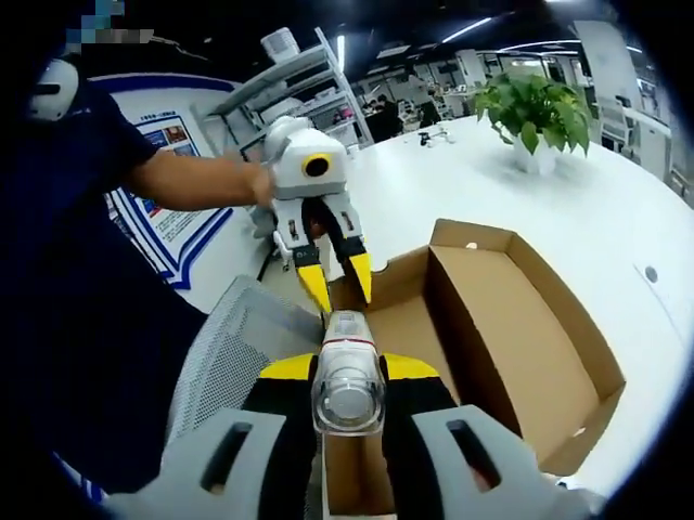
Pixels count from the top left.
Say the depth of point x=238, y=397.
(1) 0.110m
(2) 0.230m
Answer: (2) 0.230m
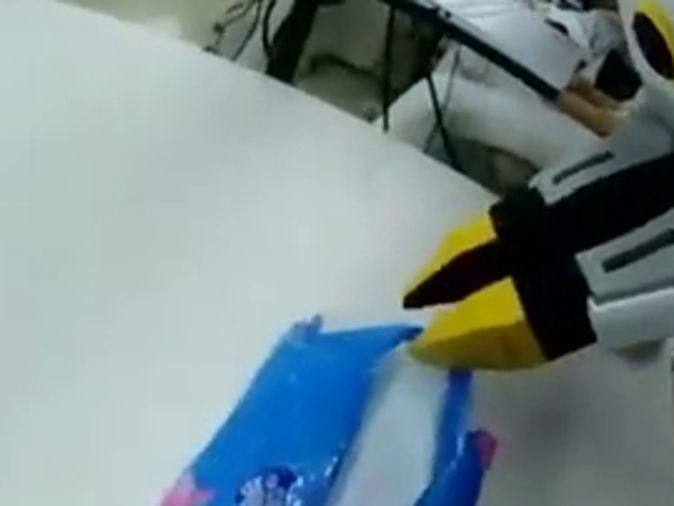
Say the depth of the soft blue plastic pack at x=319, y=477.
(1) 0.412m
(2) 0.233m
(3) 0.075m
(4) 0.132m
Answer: (4) 0.132m
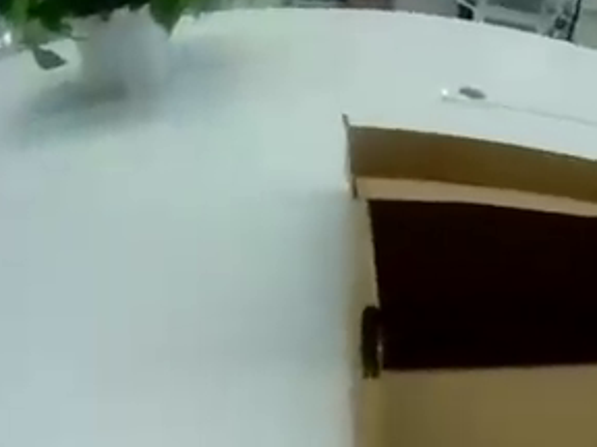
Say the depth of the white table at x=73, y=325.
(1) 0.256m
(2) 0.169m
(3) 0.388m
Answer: (1) 0.256m
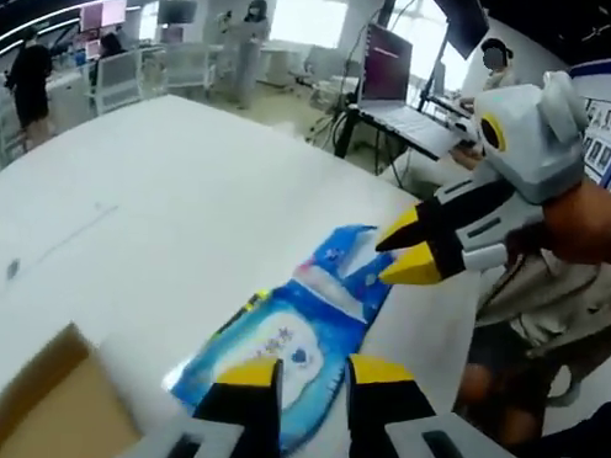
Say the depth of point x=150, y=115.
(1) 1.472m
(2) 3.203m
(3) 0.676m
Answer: (3) 0.676m
